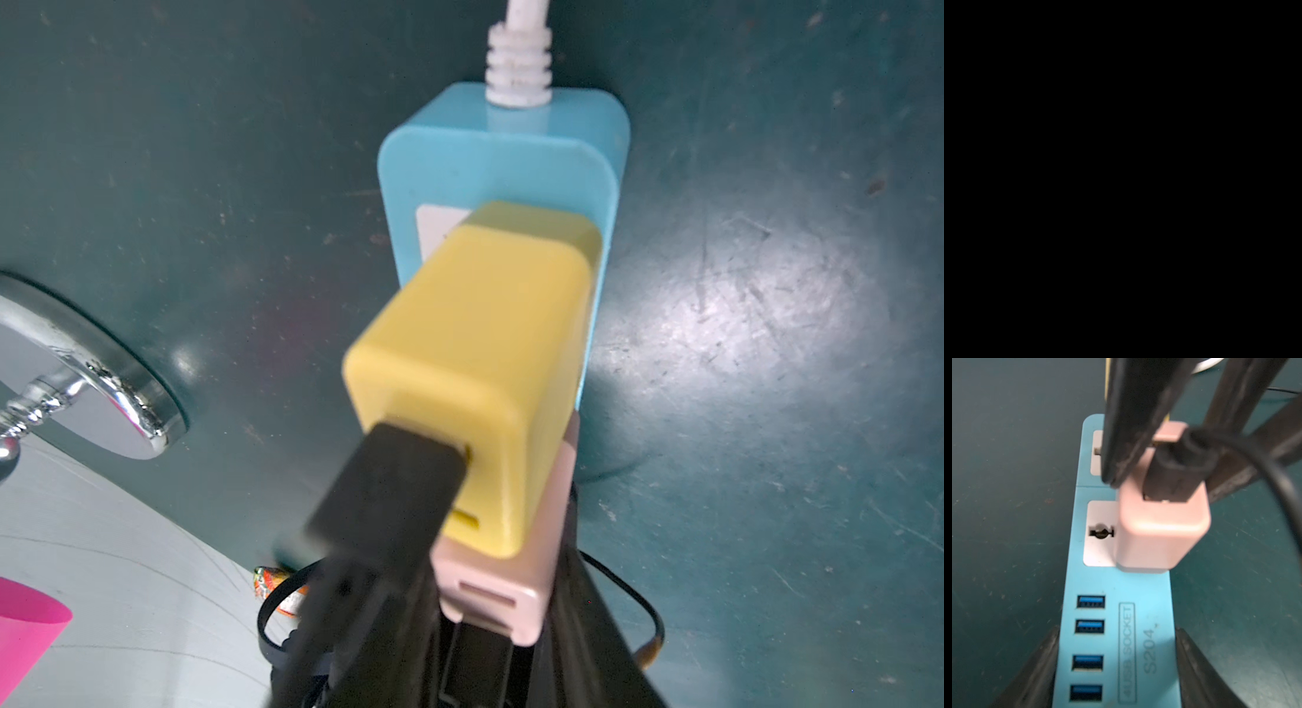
how far left or right do the fingers have to go to be in line with the pink adapter at pixel (1162, 528)
Measure in cm.
Answer:
1.4 right
What is the lateral distance, with direction, from the gripper tips to the light-blue power strip at pixel (1113, 631)? Measure in cm.
Answer:
0.2 left
vertical offset of the pink adapter at pixel (1162, 528) from the tool axis in the gripper's own frame? Measure in cm.
Answer:
6.1 up
how far is the light-blue power strip at pixel (1113, 631) off the gripper line vertically in the hand cam
Measure in cm.
Answer:
1.2 up
